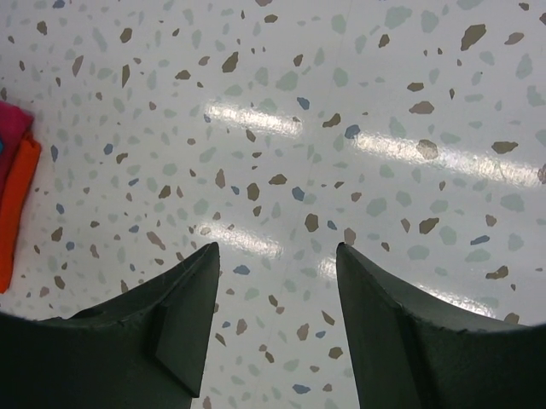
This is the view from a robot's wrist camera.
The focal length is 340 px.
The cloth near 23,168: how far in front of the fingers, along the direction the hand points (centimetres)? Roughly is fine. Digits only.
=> 24
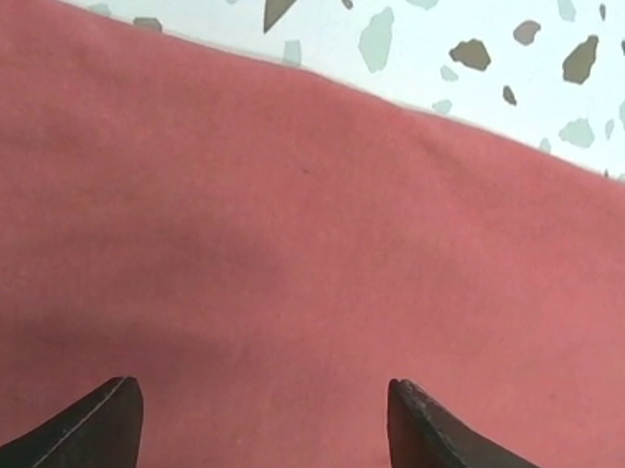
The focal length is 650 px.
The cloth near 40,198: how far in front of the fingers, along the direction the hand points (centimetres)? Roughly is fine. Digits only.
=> 5
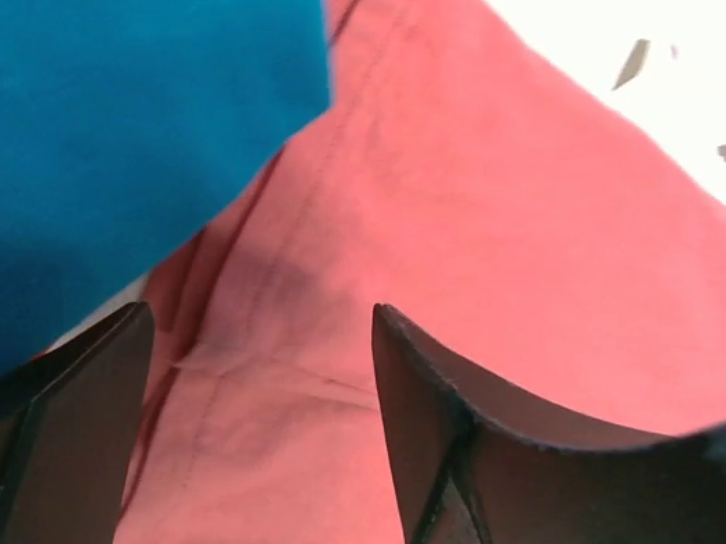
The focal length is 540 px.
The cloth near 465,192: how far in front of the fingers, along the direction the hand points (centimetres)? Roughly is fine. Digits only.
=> 6
